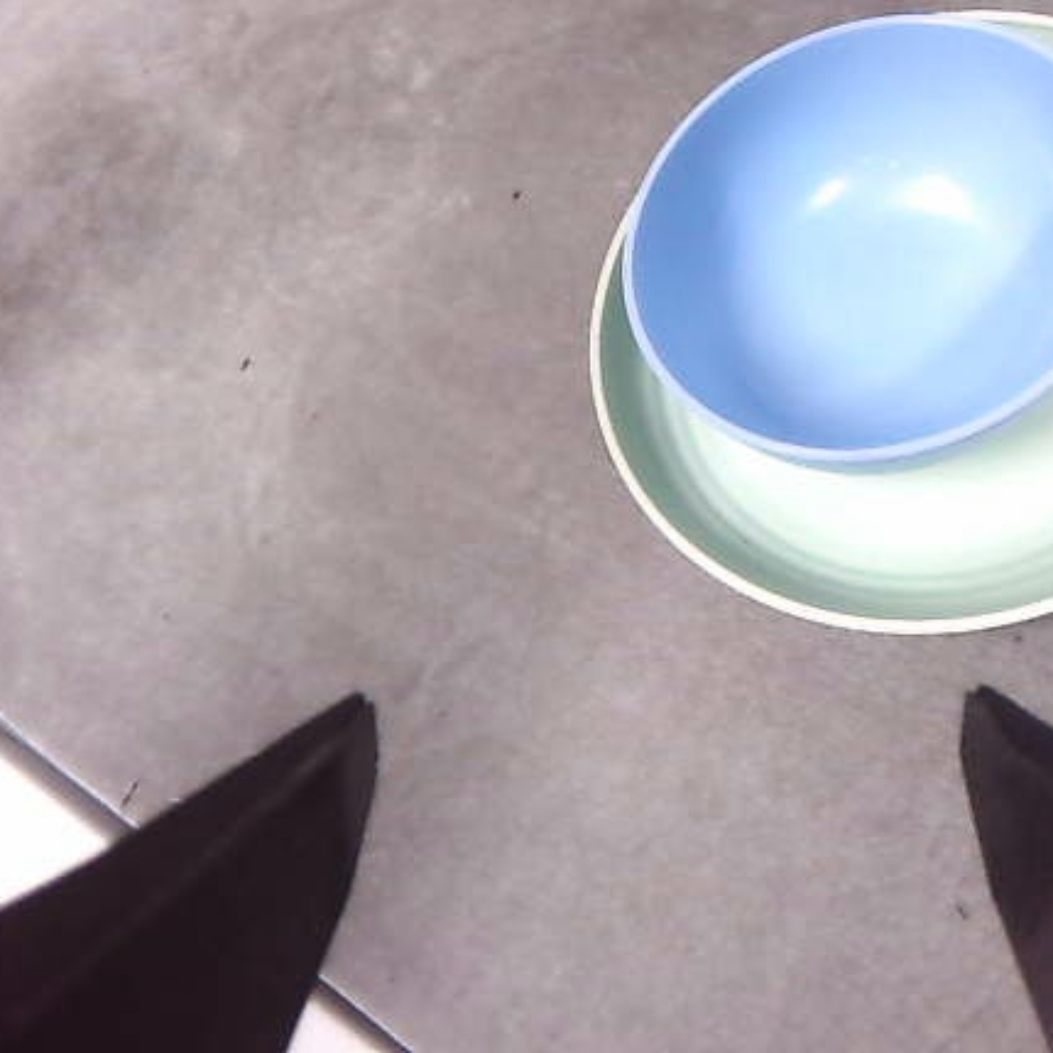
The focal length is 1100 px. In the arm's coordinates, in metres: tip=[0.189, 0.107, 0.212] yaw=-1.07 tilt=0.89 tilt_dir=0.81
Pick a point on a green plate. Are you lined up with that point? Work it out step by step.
Green plate: pixel (995, 532)
Spot straight below the gripper: (923, 893)
Offset right in the picture ≈ 0.030 m
Offset up in the picture ≈ 0.092 m
Picture right, in the arm's axes = (cos(yaw), sin(yaw)) = (cos(-1.07), sin(-1.07)) = (0.480, -0.877)
Picture up, in the arm's axes = (-sin(yaw), cos(yaw)) = (0.877, 0.480)
Move = offset right × picture right + offset up × picture up = 0.030 × (0.480, -0.877) + 0.092 × (0.877, 0.480) = (0.095, 0.018) m
New position = tip + move = (0.189, 0.107) + (0.095, 0.018) = (0.284, 0.125) m
Length of the move = √(0.095² + 0.018²) = 0.097 m
Lined up (within 0.02 m)? 0.097 ≥ 0.02, so no
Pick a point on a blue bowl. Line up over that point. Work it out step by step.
Blue bowl: pixel (885, 231)
Spot straight below the gripper: (923, 893)
Offset right in the picture ≈ 0.009 m (as if seen from straight overhead; perspective puts the point's pixel left of the landing spot)
Offset up in the picture ≈ 0.198 m
Picture right, in the arm's axes = (cos(yaw), sin(yaw)) = (cos(-1.07), sin(-1.07)) = (0.480, -0.877)
Picture up, in the arm's axes = (-sin(yaw), cos(yaw)) = (0.877, 0.480)
Move = offset right × picture right + offset up × picture up = 0.009 × (0.480, -0.877) + 0.198 × (0.877, 0.480) = (0.178, 0.087) m
New position = tip + move = (0.189, 0.107) + (0.178, 0.087) = (0.367, 0.194) m
Length of the move = √(0.178² + 0.087²) = 0.198 m
Lined up before moving (within 0.02 m)? 0.198 ≥ 0.02, so no
